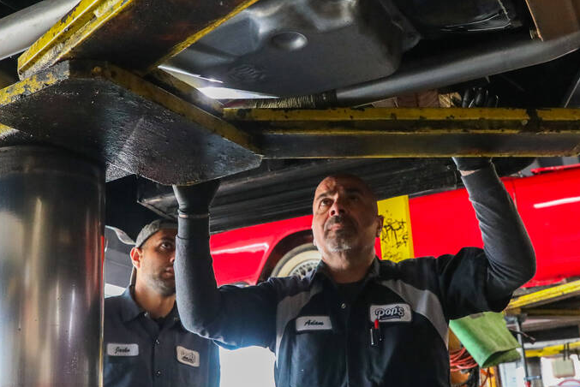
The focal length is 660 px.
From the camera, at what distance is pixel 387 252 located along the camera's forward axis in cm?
243

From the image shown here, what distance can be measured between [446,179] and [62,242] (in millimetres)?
1281

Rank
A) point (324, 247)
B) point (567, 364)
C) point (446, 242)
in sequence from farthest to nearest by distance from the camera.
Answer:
1. point (567, 364)
2. point (446, 242)
3. point (324, 247)

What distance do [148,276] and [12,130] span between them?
115 cm

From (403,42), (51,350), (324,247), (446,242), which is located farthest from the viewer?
(446,242)

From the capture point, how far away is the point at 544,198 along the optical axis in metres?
3.54

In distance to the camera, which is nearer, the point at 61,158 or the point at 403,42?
the point at 61,158

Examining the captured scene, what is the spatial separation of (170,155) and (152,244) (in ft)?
3.69

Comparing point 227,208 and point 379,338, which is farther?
point 227,208

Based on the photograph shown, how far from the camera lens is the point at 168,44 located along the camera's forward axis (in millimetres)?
815

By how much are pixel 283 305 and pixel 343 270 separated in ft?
0.57

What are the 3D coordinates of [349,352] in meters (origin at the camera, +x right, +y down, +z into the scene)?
(0.13, 0.35, 1.45)

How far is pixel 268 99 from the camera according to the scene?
142 centimetres

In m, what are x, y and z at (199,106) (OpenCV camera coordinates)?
(-0.13, -0.13, 0.96)

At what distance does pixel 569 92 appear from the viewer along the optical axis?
1.69 metres

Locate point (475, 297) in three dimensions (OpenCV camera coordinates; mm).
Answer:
(428, 240, 1510)

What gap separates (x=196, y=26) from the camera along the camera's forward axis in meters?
0.79

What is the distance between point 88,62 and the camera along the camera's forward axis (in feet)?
2.61

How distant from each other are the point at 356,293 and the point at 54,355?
0.78 m

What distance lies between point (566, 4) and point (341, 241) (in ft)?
2.41

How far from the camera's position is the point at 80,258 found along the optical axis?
104 centimetres

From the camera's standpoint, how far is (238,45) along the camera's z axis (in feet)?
4.05

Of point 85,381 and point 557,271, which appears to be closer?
point 85,381
